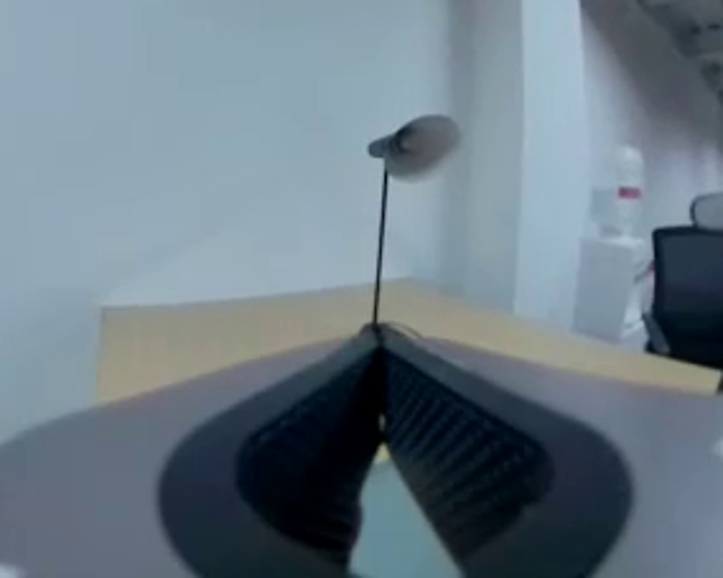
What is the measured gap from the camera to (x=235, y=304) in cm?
101.7

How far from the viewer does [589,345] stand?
33.87 inches

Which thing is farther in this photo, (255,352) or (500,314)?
(500,314)

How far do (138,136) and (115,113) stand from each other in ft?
0.26

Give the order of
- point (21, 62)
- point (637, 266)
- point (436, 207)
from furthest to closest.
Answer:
point (637, 266) → point (436, 207) → point (21, 62)

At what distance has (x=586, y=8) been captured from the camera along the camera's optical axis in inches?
68.39

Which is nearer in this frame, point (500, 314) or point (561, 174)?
point (500, 314)

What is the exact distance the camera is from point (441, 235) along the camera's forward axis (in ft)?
4.63

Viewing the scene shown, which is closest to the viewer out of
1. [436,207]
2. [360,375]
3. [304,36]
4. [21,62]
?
[360,375]

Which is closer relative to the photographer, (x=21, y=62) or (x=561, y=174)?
(x=21, y=62)

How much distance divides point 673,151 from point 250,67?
3961mm

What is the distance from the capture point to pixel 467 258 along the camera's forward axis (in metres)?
1.49

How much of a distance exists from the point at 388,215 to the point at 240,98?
60.4cm

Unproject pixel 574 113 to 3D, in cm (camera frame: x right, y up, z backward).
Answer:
(91.1, 67.9, -137.0)

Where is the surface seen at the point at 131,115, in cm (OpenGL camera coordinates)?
(-55.6, 37.8, -75.6)

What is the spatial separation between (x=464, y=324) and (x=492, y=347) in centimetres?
14.4

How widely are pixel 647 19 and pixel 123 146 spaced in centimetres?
378.5

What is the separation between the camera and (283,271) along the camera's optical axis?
43.11 inches

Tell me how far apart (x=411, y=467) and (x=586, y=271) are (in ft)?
6.55

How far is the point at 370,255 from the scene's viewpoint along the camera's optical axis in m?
1.25

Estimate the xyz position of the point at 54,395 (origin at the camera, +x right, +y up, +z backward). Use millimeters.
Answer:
(-742, -318, -840)

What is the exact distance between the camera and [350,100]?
1.06 metres

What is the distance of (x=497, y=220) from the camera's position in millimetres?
1354
